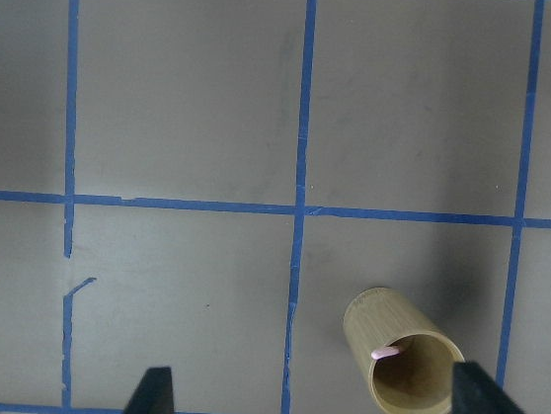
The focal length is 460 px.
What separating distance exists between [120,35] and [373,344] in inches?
15.40

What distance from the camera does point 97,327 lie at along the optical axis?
50.4cm

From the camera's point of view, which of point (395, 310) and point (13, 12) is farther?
point (13, 12)

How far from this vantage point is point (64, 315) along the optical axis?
1.647 feet

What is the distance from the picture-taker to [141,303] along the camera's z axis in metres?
0.502

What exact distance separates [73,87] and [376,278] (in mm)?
380

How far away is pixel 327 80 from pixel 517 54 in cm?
20.1

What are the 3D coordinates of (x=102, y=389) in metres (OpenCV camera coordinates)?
(-0.193, 0.204, 0.511)

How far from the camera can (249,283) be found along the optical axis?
1.643 feet

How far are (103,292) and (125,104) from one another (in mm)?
204

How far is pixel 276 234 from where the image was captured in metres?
0.496

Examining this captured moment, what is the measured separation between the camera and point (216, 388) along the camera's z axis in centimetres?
51.2

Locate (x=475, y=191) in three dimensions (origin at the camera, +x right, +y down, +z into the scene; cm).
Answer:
(21.5, -1.7, 49.4)

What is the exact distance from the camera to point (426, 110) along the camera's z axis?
48.5 centimetres

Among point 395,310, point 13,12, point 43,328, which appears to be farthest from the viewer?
point 43,328

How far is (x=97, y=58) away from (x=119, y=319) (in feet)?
0.914

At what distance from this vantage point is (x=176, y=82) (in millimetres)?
479

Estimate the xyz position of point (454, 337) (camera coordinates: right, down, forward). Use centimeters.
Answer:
(19.9, 14.5, 51.0)

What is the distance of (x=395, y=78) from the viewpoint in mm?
481

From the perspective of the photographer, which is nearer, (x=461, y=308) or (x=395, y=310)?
(x=395, y=310)

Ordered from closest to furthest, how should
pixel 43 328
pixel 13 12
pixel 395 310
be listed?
pixel 395 310 → pixel 13 12 → pixel 43 328

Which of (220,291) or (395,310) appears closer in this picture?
(395,310)

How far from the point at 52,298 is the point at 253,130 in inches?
11.20
